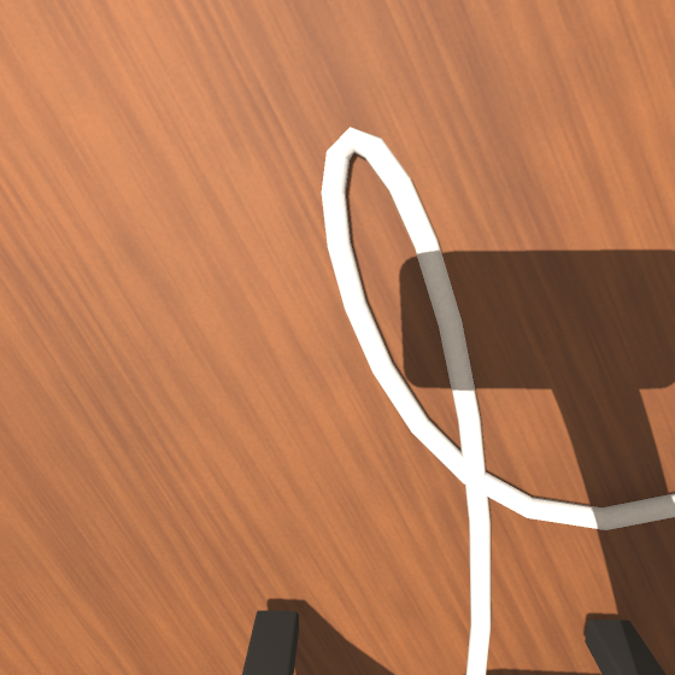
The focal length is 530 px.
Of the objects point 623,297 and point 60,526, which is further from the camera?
point 60,526

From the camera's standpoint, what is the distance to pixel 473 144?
0.100 metres

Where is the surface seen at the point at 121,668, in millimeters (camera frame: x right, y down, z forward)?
(-57, 87, 139)

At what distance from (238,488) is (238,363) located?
3.1 cm

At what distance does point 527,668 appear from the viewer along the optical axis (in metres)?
0.130

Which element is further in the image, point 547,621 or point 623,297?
point 547,621

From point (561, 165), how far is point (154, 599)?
136 millimetres

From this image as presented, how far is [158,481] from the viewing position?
0.123 m

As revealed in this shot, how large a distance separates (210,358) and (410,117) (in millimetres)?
64

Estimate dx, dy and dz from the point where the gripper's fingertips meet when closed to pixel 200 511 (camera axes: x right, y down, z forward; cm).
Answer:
(-5.7, -2.7, 0.1)

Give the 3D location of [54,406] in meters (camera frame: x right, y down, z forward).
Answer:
(-0.064, 0.016, 0.120)

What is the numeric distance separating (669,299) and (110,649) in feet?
0.514

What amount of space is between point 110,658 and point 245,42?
15.0cm

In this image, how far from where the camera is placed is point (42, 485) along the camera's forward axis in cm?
12.6

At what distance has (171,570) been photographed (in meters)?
0.130

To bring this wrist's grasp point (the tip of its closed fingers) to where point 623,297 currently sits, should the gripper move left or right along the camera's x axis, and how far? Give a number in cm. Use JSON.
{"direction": "right", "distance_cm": 3.3}

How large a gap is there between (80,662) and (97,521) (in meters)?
0.044

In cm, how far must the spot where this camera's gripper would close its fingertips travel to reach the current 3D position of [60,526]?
9.4

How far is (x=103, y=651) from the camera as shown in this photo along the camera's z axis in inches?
5.42

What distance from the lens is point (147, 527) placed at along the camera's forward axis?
127 millimetres

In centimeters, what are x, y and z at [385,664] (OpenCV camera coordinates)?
(1.2, 8.2, 13.3)

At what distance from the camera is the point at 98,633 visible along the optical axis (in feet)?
0.447

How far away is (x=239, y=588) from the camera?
130mm
